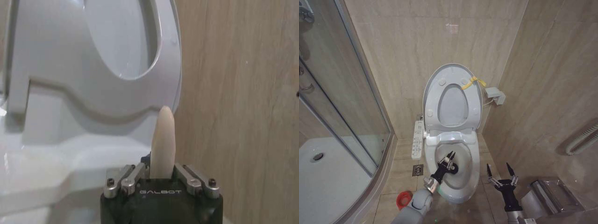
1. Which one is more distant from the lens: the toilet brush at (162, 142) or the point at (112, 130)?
Of the toilet brush at (162, 142) and the point at (112, 130), the more remote from the camera is the point at (112, 130).
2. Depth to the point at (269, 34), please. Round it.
In camera coordinates, the point at (269, 34) has a depth of 0.52m.
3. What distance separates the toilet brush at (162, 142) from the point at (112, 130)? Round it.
The distance from the toilet brush at (162, 142) to the point at (112, 130) is 0.25m.
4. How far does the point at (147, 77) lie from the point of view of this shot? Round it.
From the look of it, the point at (147, 77) is 0.37m from the camera.
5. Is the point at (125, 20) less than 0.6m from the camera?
Yes.
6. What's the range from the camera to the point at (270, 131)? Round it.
In this image, the depth of the point at (270, 131) is roughly 0.48m.
